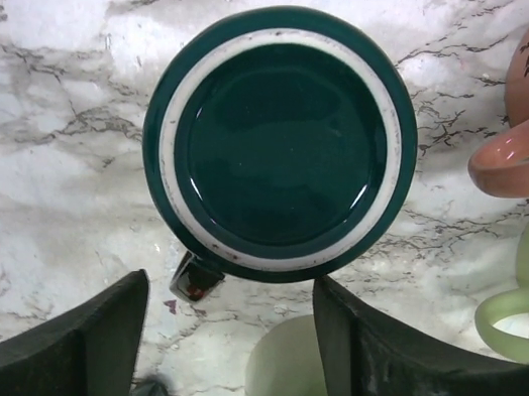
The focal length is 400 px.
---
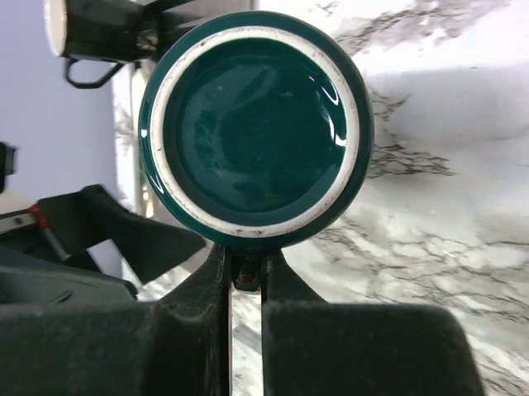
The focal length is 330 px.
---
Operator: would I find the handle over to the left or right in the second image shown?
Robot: left
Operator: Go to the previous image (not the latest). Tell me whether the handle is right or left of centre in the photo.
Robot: right
